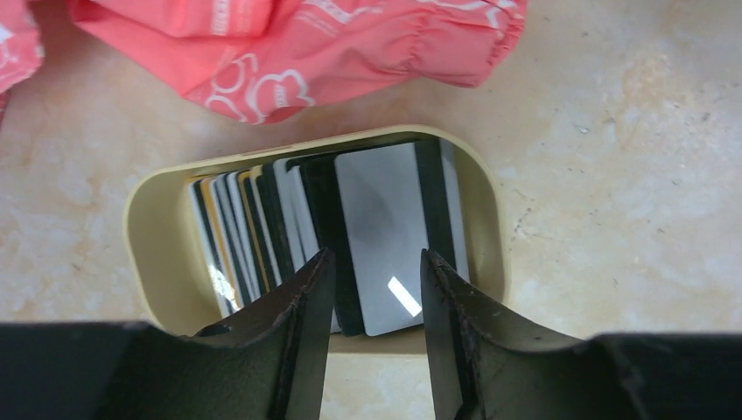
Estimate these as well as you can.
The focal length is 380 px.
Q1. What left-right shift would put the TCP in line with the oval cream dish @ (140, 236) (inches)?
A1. 4.9 in to the left to line up with the oval cream dish @ (140, 236).

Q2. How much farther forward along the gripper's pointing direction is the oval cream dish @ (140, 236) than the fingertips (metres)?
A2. Something like 0.035 m.

